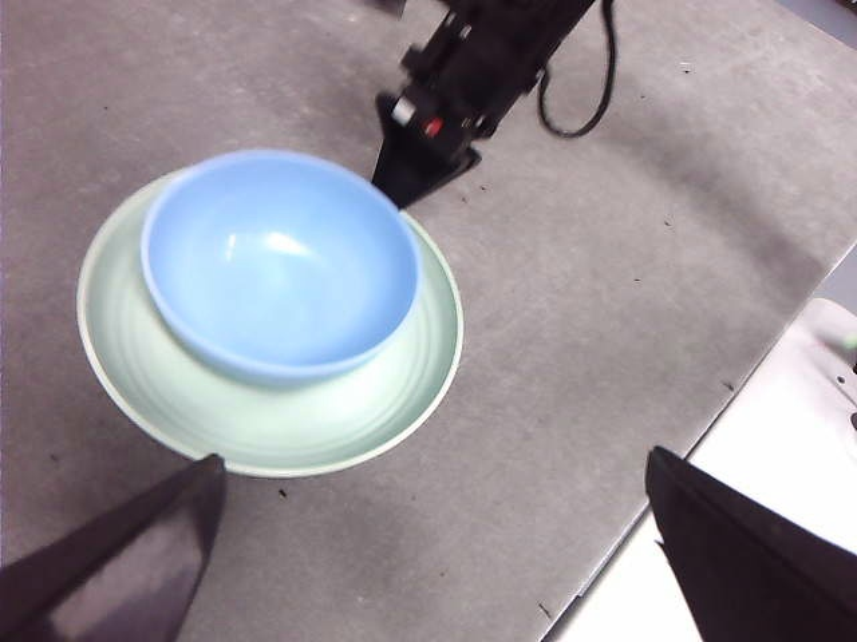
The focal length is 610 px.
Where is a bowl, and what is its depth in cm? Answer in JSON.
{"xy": [275, 261], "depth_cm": 32.4}
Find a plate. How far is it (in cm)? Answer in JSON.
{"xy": [336, 416], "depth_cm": 30.1}
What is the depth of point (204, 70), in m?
0.533
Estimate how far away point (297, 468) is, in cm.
27.5
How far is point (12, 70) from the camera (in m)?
0.490
